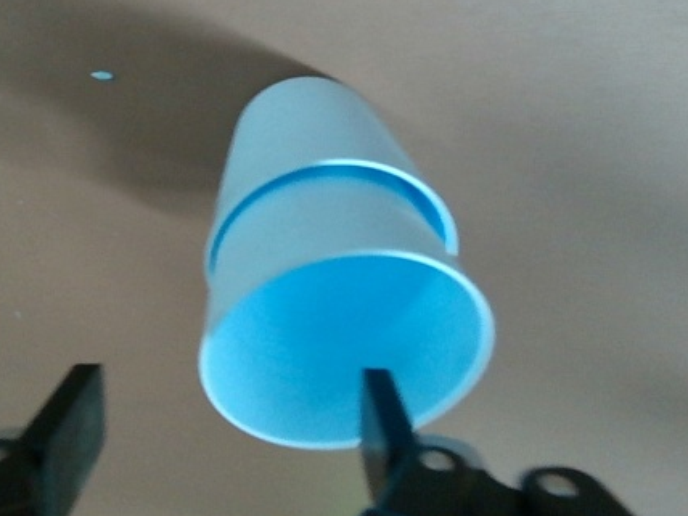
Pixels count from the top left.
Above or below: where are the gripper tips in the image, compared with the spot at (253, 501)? Above.
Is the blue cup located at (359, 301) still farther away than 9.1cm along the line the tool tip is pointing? No.
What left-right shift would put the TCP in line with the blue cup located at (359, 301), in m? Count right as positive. +0.039
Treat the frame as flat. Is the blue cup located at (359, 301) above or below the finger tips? Above.
